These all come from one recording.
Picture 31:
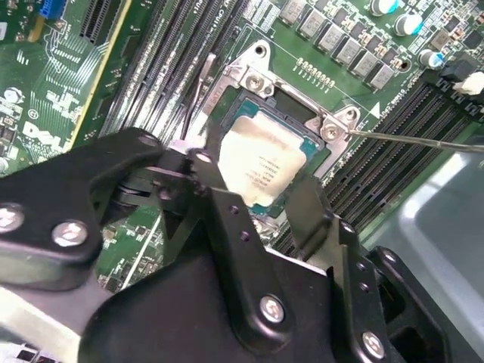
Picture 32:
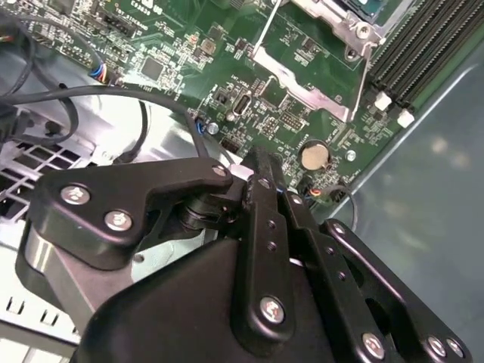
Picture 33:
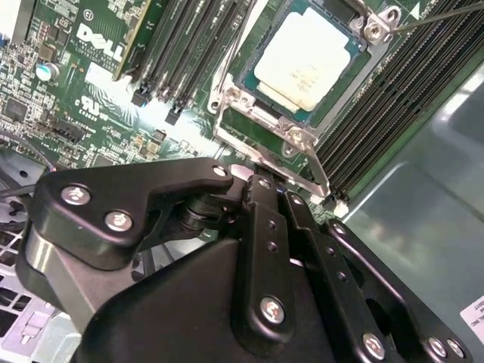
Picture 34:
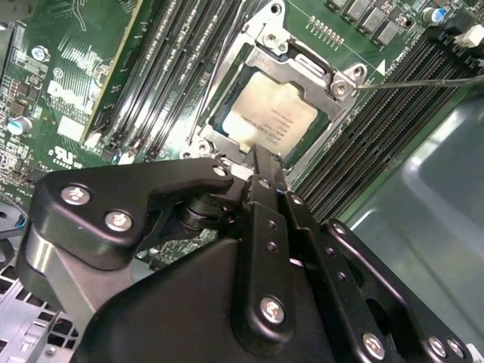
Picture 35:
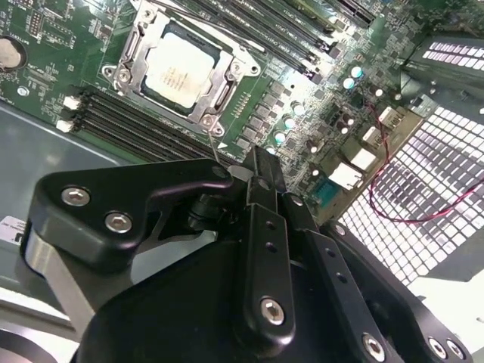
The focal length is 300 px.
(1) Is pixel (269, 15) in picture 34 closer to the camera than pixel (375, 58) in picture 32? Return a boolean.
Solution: True
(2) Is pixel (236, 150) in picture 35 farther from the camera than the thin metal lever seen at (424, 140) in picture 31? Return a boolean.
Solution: True
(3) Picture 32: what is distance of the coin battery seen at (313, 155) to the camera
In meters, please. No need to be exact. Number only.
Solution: 0.21
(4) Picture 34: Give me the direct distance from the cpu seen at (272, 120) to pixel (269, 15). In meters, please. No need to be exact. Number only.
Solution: 0.05
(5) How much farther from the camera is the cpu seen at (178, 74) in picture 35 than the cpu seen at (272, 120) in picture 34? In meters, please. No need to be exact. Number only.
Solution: 0.05
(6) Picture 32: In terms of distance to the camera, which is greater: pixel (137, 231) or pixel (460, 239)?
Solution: pixel (460, 239)
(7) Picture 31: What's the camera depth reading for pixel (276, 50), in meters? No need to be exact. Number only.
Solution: 0.14
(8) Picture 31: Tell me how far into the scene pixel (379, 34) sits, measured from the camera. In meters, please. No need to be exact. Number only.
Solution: 0.14
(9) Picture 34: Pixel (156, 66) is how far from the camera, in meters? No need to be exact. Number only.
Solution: 0.16
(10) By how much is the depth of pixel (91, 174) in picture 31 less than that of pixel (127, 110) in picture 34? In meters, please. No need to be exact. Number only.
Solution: 0.09
